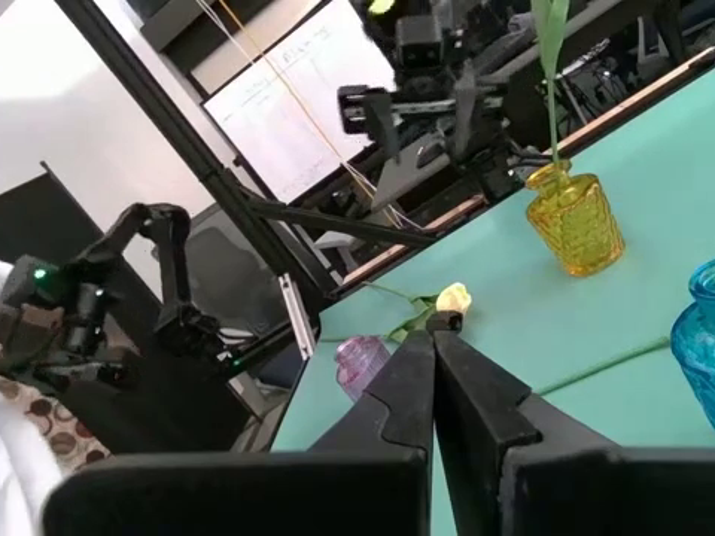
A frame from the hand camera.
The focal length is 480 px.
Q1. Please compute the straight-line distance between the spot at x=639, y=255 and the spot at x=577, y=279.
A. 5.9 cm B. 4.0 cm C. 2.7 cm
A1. A. 5.9 cm

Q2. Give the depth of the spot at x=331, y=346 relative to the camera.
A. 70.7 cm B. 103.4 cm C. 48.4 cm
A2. A. 70.7 cm

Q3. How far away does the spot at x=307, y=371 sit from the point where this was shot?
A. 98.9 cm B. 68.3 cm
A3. B. 68.3 cm

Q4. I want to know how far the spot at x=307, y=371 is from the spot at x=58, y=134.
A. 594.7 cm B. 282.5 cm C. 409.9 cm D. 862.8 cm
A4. B. 282.5 cm

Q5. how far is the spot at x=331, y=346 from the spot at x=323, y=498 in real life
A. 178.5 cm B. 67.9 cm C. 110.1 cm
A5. B. 67.9 cm

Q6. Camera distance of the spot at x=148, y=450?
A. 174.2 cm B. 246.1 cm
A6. B. 246.1 cm

